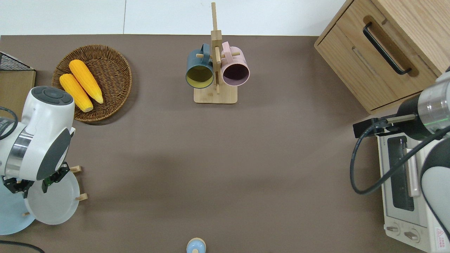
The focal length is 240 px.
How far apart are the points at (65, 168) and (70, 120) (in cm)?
21.8
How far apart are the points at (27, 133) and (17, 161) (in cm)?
5.0
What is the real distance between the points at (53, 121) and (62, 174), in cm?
27.3
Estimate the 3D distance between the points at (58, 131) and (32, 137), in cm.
4.3
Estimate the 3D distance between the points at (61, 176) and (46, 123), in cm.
28.4
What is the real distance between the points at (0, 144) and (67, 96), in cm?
13.6
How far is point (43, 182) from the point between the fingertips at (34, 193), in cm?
4.1
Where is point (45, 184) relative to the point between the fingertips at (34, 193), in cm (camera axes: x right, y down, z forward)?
3.4, -2.5, -0.6
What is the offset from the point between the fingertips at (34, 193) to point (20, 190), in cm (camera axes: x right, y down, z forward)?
0.6, -2.0, -5.1
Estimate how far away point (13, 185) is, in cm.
57.5
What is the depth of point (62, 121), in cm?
46.6
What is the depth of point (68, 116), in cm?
48.6
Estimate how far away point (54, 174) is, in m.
0.66
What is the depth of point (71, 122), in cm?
50.8
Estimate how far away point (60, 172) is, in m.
0.64
